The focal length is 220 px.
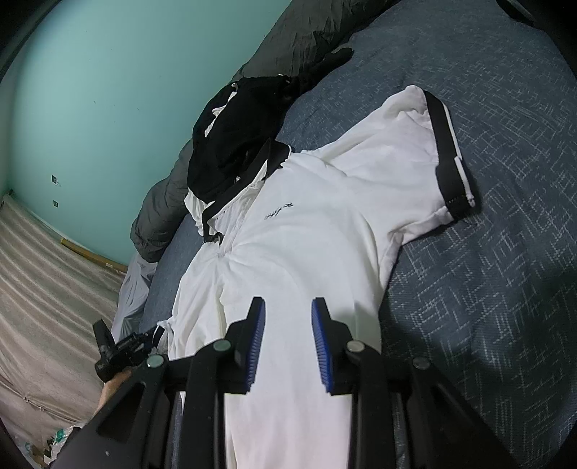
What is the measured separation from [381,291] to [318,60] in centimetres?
76.6

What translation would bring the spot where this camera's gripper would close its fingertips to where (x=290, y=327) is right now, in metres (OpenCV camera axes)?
(0.001, 0.028, 0.042)

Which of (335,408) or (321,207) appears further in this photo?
(321,207)

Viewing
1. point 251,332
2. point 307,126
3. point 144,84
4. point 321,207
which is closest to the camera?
point 251,332

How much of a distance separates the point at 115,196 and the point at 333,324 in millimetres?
1695

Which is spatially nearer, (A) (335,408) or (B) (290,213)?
(A) (335,408)

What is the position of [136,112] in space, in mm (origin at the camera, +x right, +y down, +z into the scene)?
(-827, -741, 826)

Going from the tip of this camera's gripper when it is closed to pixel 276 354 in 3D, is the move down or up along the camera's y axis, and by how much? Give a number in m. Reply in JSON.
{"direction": "down", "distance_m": 0.051}

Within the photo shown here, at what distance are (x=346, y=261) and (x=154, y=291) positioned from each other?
1.039 m

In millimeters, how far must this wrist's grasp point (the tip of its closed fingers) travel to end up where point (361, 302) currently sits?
45

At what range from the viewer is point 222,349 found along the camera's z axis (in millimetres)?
77

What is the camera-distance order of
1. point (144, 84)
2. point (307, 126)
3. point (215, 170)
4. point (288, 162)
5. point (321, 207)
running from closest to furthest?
1. point (321, 207)
2. point (288, 162)
3. point (307, 126)
4. point (215, 170)
5. point (144, 84)

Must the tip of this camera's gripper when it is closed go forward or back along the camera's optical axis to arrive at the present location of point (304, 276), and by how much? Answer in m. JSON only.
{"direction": "forward", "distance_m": 0.054}

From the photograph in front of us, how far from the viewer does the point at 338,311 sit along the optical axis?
0.140m

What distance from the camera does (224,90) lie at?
618 mm

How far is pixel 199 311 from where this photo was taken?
329mm

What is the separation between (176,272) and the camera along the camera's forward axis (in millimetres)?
666

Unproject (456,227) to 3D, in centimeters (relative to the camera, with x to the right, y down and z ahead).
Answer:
(10.6, -1.3, 11.0)

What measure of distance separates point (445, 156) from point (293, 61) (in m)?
0.693

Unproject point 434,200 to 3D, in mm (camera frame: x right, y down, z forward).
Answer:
(87, -29, 109)

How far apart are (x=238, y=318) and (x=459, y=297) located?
8.36 inches

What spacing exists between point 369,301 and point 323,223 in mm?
86

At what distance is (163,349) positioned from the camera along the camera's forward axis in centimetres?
39.5

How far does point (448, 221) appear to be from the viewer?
0.112 m

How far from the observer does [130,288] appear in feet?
3.952

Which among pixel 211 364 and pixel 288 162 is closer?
pixel 211 364

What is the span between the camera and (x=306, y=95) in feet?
1.551
